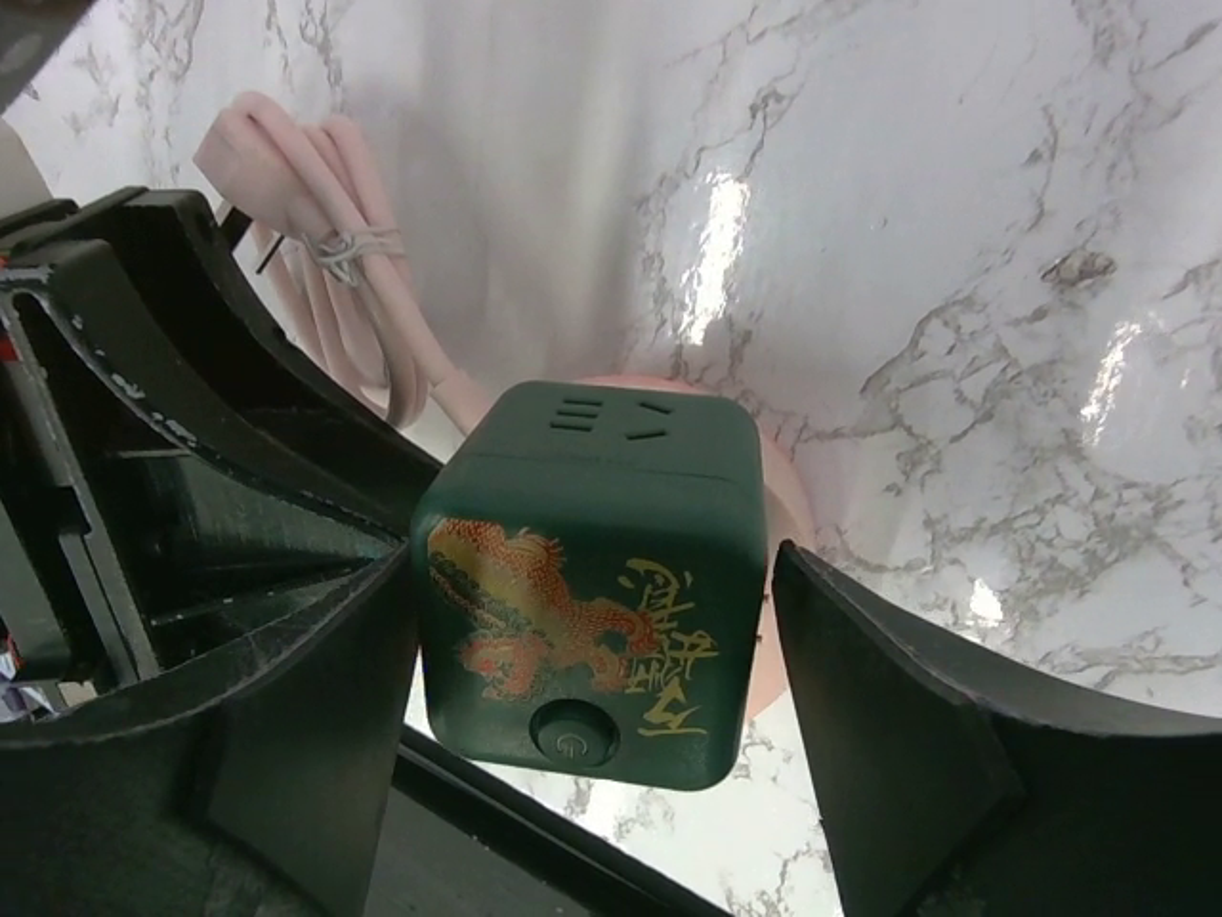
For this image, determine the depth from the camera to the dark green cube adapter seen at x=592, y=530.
approximately 11.3 cm

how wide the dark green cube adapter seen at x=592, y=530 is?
approximately 5.6 cm

